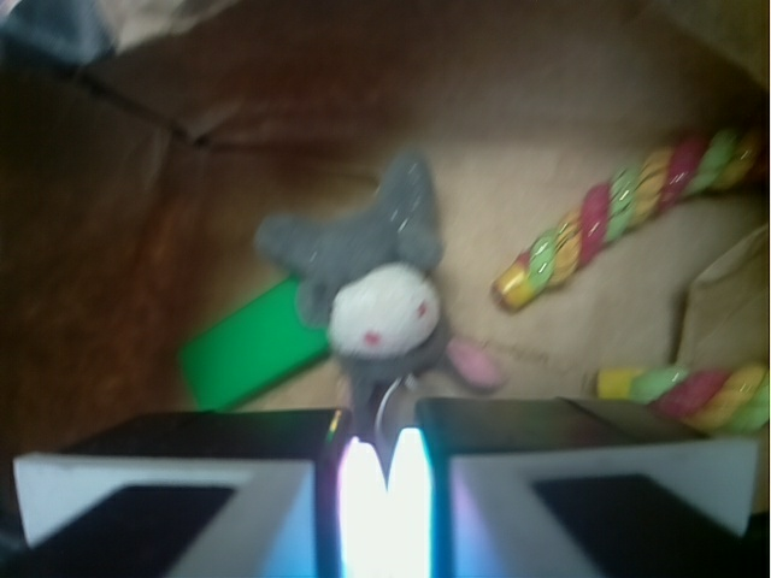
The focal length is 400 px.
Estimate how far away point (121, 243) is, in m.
0.152
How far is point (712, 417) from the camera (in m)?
0.099
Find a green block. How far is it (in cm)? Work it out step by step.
Location: (258, 346)
Endpoints: (231, 314), (270, 384)
Apparent size = √((270 − 231)² + (384 − 314)²) = 80 px
Physical size ≈ 3.2 cm
Distance = focal length × physical size / apparent size = 400 × 3.2 / 80 = 16.0 cm
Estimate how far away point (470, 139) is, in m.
0.142
